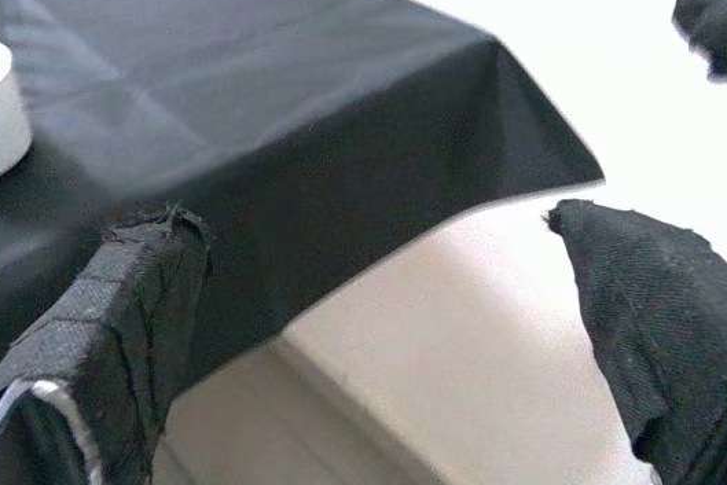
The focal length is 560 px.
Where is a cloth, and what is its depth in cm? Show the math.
Location: (206, 70)
Opposite edges: (17, 166), (597, 166)
Span in the image = 597 - 17 = 580 px
Actual span ≈ 30.4 cm
Distance = focal length × actual span / span in the image = 560 × 30.4 / 580 = 29.4 cm
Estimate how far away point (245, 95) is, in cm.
27.1
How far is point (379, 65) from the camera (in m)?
0.298
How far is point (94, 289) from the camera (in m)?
0.071
